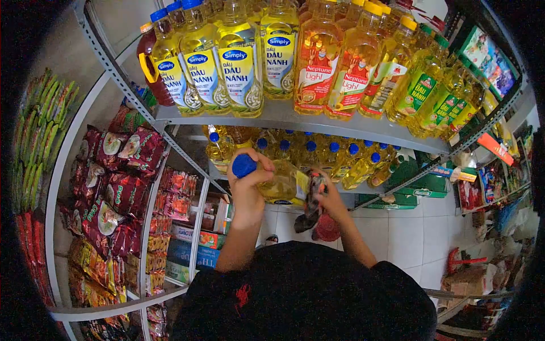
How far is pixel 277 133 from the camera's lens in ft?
2.053

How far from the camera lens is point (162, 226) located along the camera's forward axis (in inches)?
28.04

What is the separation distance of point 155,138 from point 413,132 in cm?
76.4

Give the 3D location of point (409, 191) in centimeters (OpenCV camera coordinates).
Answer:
(107.2, 15.9, 111.2)

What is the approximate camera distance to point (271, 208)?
1.334 metres

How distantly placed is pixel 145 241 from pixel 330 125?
67.3 cm

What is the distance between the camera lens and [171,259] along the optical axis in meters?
0.915

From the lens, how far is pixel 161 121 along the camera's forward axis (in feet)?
1.305

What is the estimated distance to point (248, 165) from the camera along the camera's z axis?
23.9cm

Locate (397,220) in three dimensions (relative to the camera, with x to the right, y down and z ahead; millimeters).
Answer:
(1048, 419, 1220)

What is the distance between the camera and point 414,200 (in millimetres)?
1154

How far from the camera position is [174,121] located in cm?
40.4

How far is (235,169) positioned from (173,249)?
3.526 ft

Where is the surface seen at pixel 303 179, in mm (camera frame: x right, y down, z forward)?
(47, 14, 324)

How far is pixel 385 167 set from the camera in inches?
26.83
